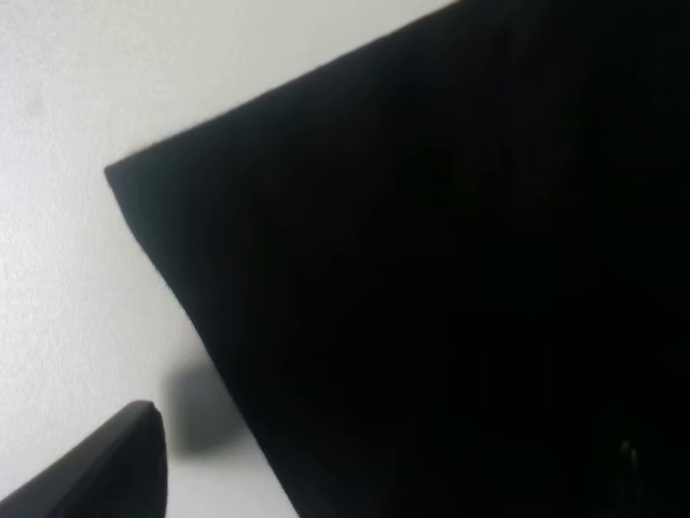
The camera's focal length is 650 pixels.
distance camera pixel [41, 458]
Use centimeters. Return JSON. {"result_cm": 12}
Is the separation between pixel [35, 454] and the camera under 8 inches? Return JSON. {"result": true}
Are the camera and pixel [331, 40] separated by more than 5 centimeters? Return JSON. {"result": true}
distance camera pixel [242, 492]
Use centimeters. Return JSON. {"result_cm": 12}
